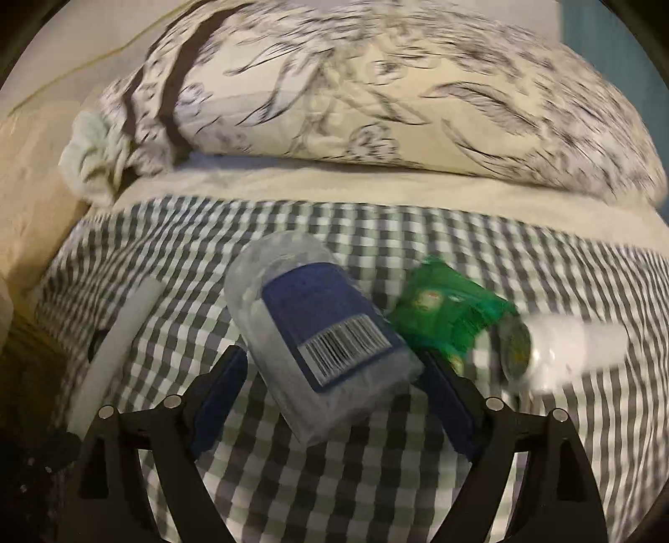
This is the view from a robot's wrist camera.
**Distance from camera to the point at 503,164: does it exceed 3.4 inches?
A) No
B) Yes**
B

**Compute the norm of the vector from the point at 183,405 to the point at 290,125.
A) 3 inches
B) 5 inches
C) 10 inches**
C

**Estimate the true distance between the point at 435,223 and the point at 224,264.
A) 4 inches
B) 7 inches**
B

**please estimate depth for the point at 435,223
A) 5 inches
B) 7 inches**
B

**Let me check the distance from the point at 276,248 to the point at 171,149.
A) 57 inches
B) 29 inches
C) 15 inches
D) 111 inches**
C

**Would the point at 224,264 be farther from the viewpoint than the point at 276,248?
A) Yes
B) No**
A

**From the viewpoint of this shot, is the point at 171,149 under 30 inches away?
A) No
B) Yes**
B

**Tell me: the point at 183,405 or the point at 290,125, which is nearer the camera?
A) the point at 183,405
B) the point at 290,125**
A

